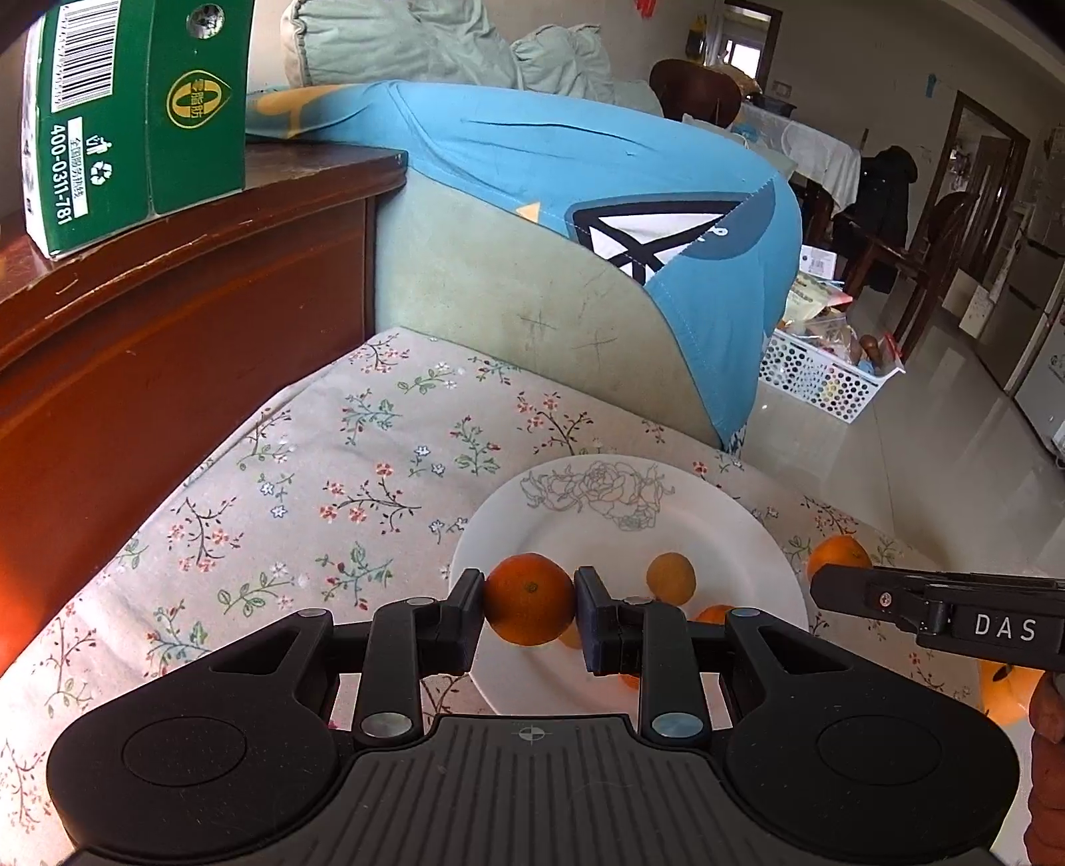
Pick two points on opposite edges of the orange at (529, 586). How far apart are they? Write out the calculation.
Physical size ≈ 2.7 cm
Endpoints: (529, 553), (529, 646)
Size in the image = 646 - 553 = 93 px
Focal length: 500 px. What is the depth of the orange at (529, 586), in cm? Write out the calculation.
Distance = focal length × physical size / size in the image = 500 × 2.7 / 93 = 14.5 cm
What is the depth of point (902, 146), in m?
2.705
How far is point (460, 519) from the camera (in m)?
0.288
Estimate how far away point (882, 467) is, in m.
1.016
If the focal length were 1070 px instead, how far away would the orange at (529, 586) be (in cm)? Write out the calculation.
Distance = focal length × physical size / size in the image = 1070 × 2.7 / 93 = 31.1 cm
